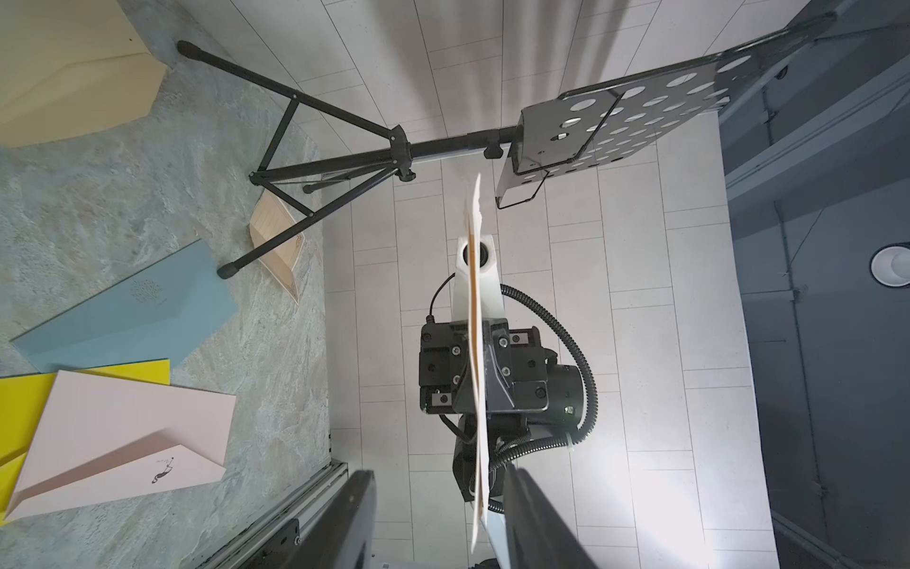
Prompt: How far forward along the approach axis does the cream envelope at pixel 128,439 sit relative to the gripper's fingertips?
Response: 17.2 cm.

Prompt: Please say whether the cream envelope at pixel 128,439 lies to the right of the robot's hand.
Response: No.

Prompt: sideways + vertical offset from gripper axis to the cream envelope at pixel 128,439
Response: 32.9 cm to the left, 18.4 cm down.

